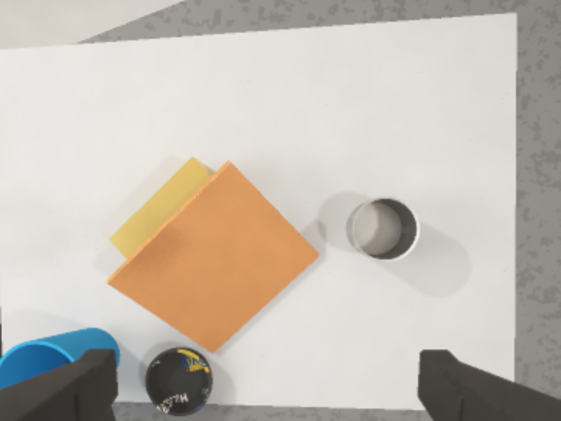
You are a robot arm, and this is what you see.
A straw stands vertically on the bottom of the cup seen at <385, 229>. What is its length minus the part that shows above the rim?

4.8 cm.

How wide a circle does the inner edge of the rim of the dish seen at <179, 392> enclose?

6.0 cm.

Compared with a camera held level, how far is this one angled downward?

87°.

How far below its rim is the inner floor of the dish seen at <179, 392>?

1.7 cm.

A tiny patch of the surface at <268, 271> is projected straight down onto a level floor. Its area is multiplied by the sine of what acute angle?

57°.

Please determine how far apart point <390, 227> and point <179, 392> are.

26.4 cm.

